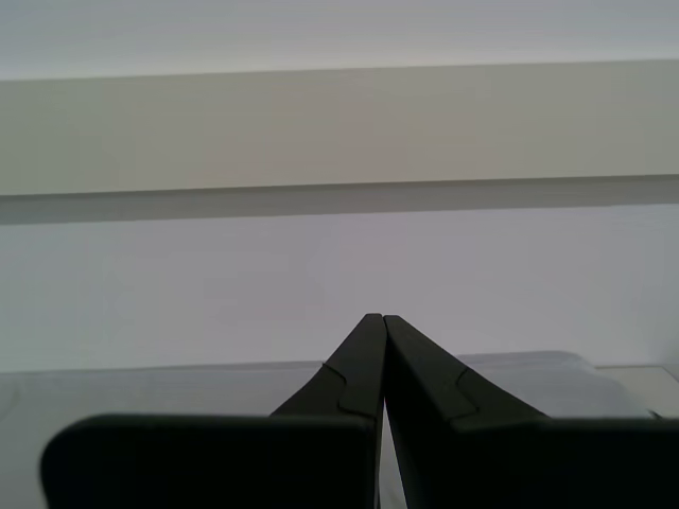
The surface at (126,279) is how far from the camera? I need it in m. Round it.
0.51 m.
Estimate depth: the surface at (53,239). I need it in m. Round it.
0.48 m.
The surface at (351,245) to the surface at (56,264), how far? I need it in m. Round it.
0.36 m.
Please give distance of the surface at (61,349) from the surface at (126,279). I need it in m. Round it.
0.16 m.
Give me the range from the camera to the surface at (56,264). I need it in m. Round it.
0.49 m.
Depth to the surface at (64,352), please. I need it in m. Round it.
0.56 m.
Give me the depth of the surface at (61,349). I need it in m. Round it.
0.55 m.
